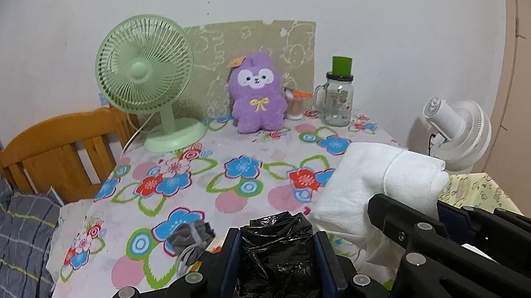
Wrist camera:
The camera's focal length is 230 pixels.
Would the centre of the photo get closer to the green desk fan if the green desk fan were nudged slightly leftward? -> No.
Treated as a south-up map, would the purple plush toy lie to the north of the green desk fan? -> Yes.
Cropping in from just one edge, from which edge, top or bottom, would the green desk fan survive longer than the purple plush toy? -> Bottom.
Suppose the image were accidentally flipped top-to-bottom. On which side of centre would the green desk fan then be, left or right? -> Left.
